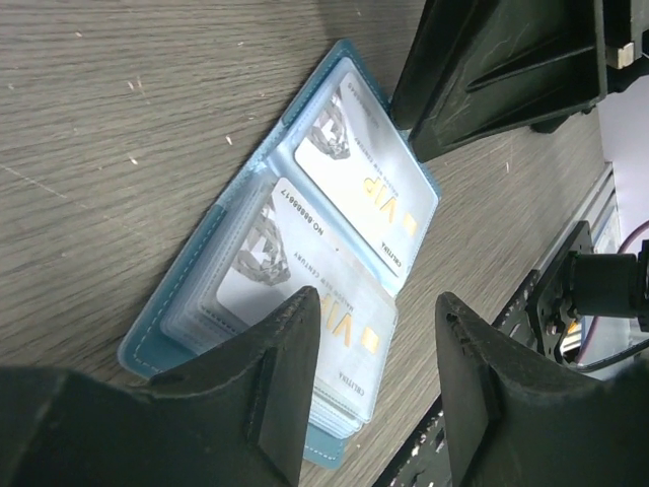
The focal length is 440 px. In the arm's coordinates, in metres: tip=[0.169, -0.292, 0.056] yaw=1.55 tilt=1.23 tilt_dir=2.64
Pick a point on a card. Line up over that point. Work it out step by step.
Card: pixel (352, 156)
Going straight down, the gripper lands at: (290, 298)
Offset right in the picture ≈ 0.021 m
Offset up in the picture ≈ 0.061 m
Picture right, in the arm's axes = (cos(yaw), sin(yaw)) = (cos(1.55), sin(1.55)) = (0.021, 1.000)
Picture up, in the arm's axes = (-sin(yaw), cos(yaw)) = (-1.000, 0.021)
Move = offset right × picture right + offset up × picture up = 0.021 × (0.021, 1.000) + 0.061 × (-1.000, 0.021) = (-0.061, 0.022) m
Target = tip + move = (0.169, -0.292) + (-0.061, 0.022) = (0.108, -0.270) m
Length of the move = √((-0.061)² + 0.022²) = 0.065 m
Lined up to begin with (within 0.02 m)? 0.065 ≥ 0.02, so no
